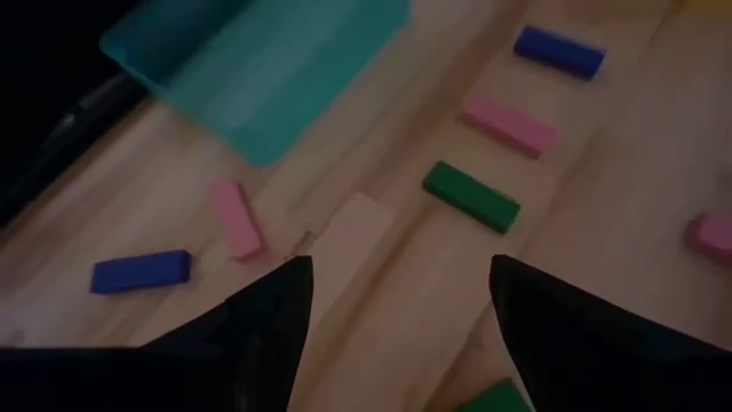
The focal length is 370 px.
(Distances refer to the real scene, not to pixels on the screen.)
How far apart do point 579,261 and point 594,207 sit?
4.7cm

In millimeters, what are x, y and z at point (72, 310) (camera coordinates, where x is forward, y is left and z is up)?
(291, 235, -80)

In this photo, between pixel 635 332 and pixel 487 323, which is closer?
pixel 635 332

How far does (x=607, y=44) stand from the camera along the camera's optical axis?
346mm

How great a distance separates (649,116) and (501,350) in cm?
23.7

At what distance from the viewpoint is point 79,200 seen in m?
0.331

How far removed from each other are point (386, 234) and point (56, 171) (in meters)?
0.318

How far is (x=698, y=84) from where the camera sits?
319 mm

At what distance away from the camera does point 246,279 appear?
0.288 m

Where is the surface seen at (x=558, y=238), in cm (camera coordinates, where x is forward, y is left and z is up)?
(27.8, -14.3, -2.2)

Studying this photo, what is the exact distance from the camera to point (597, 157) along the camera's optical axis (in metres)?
0.301

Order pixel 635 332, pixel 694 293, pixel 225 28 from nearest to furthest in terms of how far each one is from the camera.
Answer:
pixel 635 332, pixel 694 293, pixel 225 28

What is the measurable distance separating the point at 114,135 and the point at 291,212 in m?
0.209

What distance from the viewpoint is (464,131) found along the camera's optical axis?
324mm

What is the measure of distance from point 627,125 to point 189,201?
1.248ft

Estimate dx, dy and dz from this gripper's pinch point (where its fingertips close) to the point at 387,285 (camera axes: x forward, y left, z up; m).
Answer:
(0.167, -0.004, -0.037)

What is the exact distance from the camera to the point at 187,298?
287mm

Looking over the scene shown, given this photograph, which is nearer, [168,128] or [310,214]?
[310,214]

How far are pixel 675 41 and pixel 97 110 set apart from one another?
555 mm

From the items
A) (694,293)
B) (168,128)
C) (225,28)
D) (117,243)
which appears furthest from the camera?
(225,28)

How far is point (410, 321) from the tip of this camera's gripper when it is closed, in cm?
16.8

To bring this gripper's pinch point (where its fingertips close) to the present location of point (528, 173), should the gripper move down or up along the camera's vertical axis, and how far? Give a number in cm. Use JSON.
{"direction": "up", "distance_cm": 4.9}

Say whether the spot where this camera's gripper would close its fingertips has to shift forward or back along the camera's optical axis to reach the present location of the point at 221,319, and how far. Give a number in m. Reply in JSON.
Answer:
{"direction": "back", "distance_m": 0.043}

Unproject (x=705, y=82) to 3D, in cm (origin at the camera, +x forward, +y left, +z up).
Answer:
(31.9, -29.2, 11.0)

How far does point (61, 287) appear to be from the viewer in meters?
0.299

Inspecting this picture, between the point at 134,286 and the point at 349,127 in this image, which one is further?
the point at 349,127

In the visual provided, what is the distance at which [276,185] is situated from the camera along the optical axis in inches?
12.57
